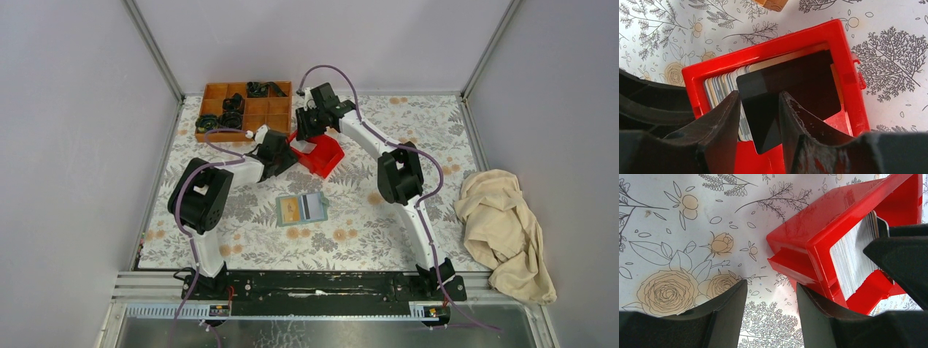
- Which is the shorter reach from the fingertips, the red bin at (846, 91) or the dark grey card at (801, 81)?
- The dark grey card.
